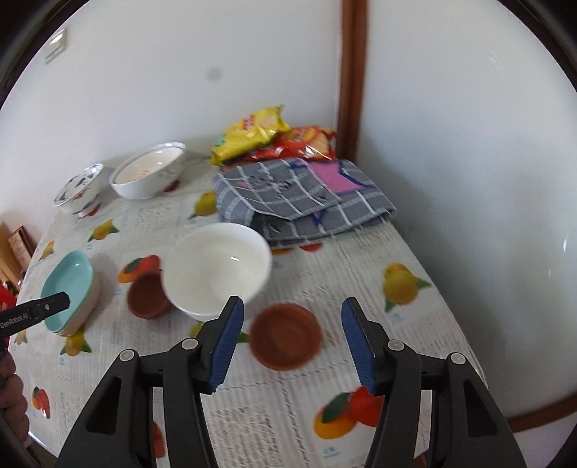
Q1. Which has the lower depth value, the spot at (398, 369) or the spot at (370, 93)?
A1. The spot at (398, 369).

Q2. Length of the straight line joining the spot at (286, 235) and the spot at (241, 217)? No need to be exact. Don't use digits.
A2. Seven centimetres.

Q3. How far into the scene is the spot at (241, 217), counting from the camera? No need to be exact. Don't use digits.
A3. Twenty-seven centimetres.

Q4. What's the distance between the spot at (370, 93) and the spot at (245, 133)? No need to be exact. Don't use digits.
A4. Thirty-four centimetres.

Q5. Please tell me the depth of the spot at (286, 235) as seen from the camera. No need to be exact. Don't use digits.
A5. Thirty centimetres.

